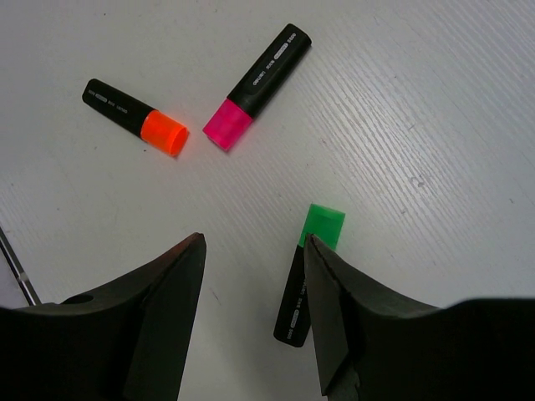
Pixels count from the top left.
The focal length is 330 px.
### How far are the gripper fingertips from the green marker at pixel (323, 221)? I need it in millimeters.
96 mm

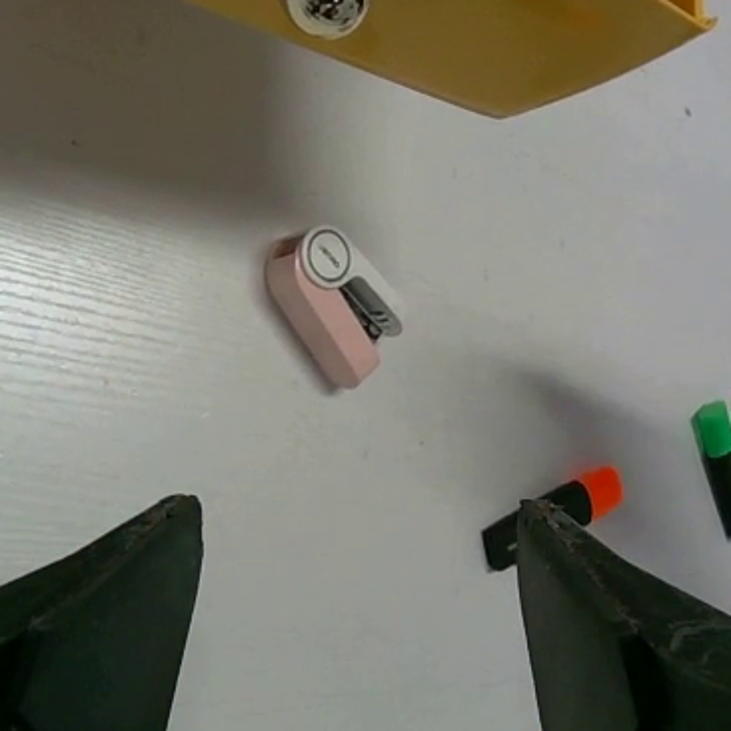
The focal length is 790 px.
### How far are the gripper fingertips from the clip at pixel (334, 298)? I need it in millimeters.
186 mm

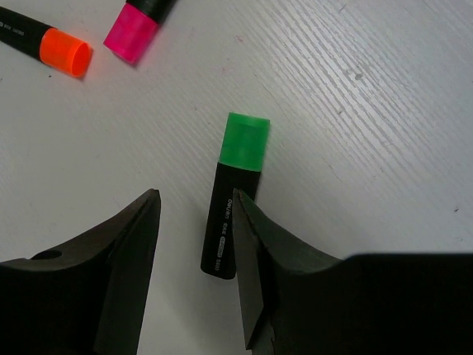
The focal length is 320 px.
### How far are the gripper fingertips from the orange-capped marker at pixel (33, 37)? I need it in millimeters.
186 mm

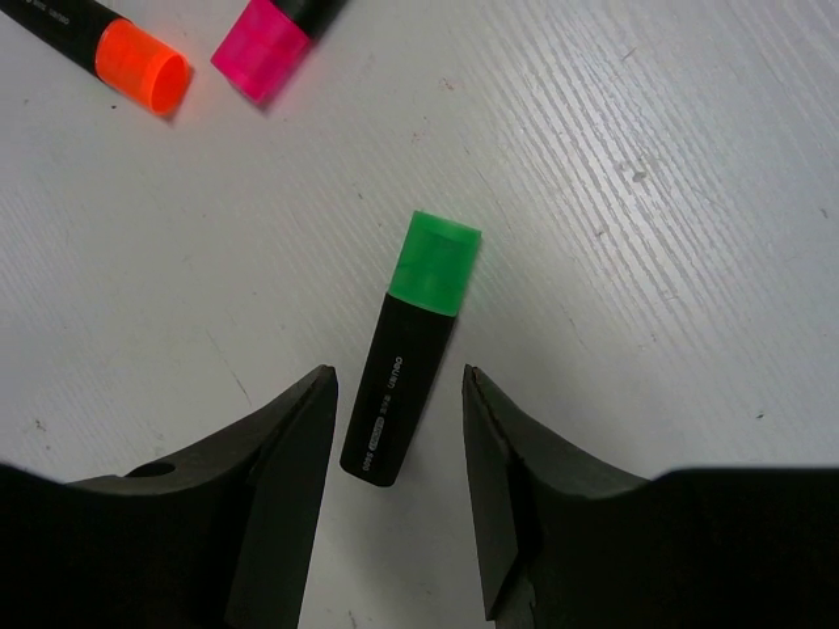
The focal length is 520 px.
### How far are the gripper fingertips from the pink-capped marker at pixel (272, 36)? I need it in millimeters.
140 mm

